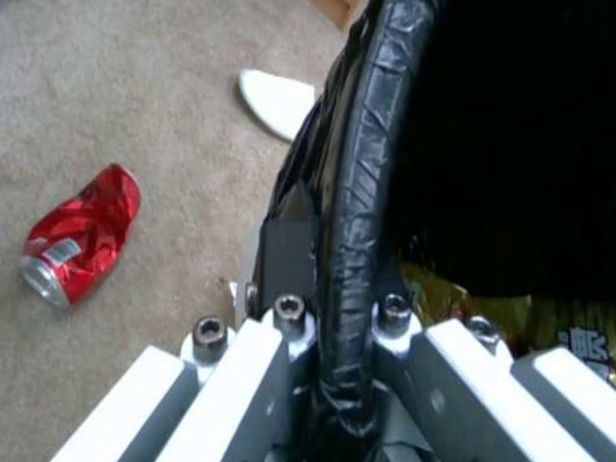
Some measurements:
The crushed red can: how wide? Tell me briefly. For the crushed red can, the width is 3.1 in.
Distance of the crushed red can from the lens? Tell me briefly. The range from the camera to the crushed red can is 15.4 in.
